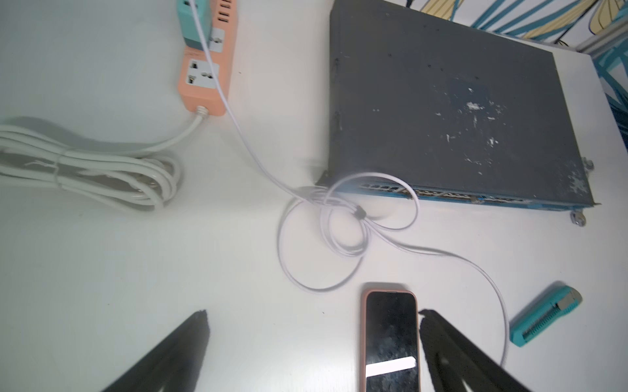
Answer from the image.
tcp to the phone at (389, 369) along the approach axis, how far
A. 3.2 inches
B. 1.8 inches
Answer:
A
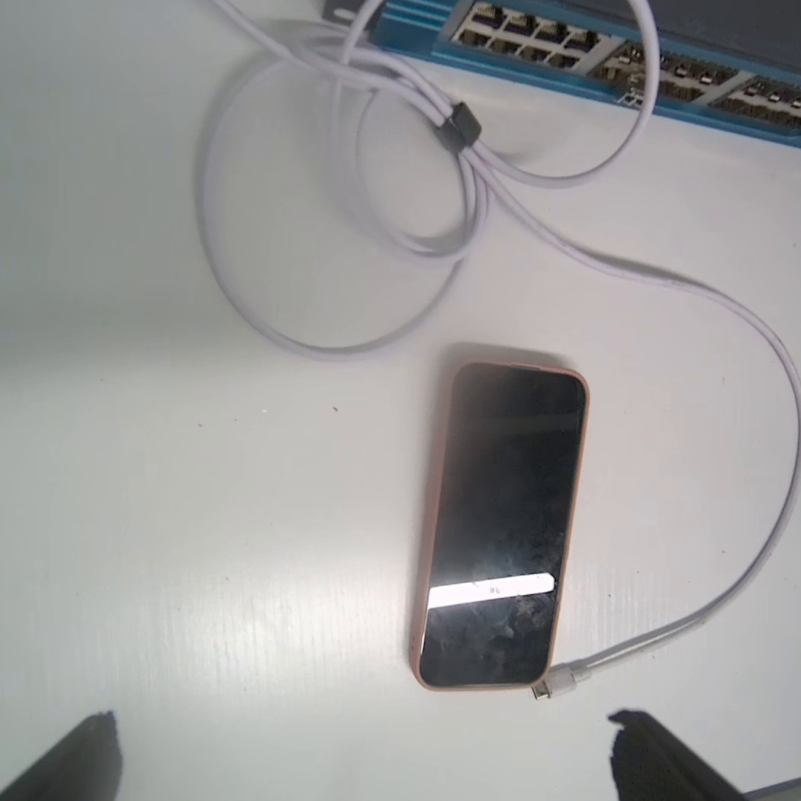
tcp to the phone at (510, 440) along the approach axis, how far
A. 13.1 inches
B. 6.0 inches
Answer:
B
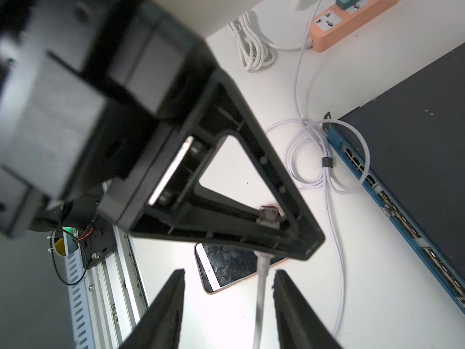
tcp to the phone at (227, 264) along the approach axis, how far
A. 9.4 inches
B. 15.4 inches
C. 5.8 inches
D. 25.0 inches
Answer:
C
